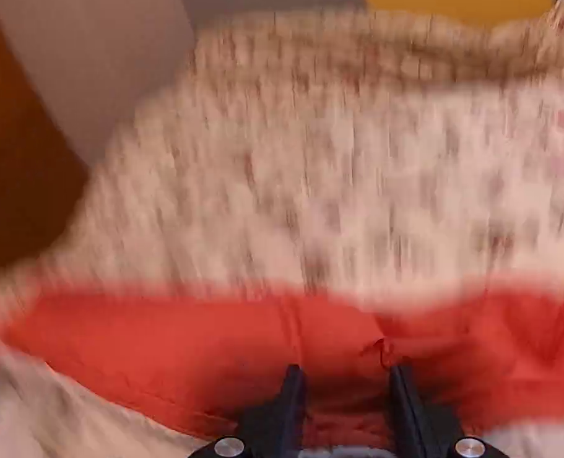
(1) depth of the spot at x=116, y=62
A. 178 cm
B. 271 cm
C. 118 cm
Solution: C
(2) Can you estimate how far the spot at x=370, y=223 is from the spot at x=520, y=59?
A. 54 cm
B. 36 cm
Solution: A
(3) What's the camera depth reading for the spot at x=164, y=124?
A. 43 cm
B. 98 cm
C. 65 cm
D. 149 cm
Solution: C
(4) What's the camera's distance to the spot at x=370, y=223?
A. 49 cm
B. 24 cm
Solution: B
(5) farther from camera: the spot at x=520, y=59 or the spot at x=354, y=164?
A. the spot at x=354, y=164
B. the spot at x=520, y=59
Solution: B
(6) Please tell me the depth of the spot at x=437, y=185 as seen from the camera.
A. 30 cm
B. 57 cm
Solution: A
